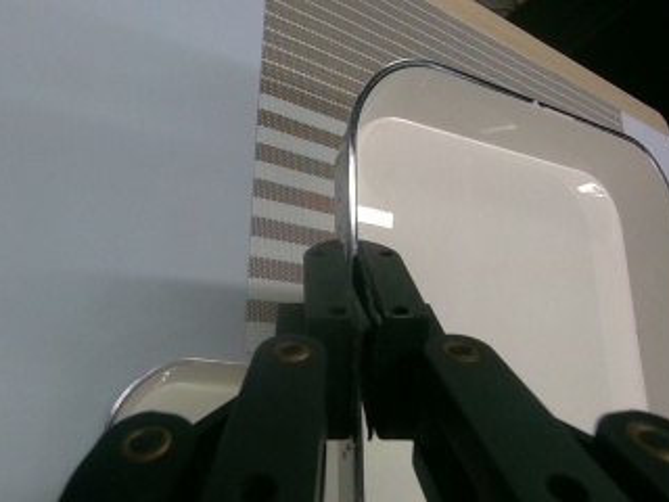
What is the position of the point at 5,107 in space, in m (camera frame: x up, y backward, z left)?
(0.062, -0.186, 0.143)

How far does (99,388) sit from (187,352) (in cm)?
3.9

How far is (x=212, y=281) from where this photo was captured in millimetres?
218

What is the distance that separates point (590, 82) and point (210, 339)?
0.552 meters

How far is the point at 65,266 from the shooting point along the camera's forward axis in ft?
0.603

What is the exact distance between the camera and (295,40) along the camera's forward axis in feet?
0.962

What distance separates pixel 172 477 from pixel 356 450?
43 mm

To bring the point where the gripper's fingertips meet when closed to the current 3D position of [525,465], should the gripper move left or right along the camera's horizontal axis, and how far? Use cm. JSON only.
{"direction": "right", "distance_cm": 2.0}

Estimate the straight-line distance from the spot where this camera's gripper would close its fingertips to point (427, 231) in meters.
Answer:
0.068

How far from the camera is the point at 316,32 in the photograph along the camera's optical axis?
307 mm

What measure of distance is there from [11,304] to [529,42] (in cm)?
51.1

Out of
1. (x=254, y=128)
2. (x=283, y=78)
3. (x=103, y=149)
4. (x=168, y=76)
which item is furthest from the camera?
(x=283, y=78)

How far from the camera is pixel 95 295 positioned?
0.614 ft

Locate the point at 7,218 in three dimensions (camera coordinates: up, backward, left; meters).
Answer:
(0.013, -0.176, 0.134)

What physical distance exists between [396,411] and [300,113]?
0.750ft

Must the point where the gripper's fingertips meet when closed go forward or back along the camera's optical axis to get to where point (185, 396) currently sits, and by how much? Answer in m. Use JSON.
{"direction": "forward", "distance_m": 0.078}

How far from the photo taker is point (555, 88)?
47.8 cm

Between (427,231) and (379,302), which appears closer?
(379,302)

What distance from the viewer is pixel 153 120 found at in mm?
224

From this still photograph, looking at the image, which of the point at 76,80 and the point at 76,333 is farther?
the point at 76,80

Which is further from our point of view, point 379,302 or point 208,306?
point 208,306

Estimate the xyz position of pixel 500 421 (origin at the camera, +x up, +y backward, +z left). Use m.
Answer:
(-0.022, -0.059, -0.021)

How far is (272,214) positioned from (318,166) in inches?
1.90

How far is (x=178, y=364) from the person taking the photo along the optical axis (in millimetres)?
178

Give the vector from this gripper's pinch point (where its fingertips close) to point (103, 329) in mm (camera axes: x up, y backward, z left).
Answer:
(-26, -72, 100)

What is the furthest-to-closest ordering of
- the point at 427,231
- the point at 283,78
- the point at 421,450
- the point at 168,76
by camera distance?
the point at 283,78 → the point at 168,76 → the point at 427,231 → the point at 421,450

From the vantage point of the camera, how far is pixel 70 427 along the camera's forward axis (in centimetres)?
17.0
